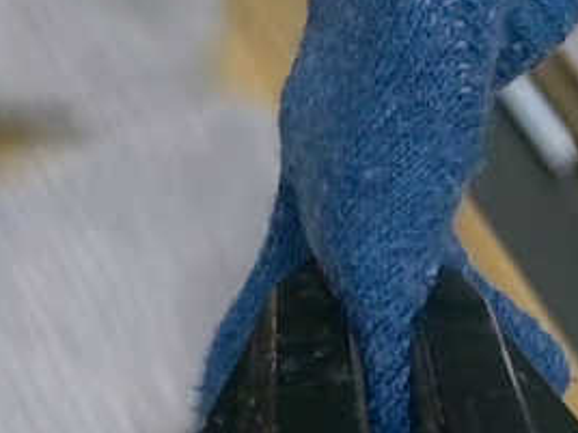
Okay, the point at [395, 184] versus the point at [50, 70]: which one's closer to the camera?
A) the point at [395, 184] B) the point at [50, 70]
A) the point at [395, 184]
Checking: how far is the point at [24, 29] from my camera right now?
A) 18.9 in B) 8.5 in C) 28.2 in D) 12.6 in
B) 8.5 in
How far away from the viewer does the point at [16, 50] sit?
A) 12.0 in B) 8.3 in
B) 8.3 in
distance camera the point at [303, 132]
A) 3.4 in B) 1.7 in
A) 3.4 in
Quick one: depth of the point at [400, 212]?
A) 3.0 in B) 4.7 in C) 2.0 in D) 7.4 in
A) 3.0 in
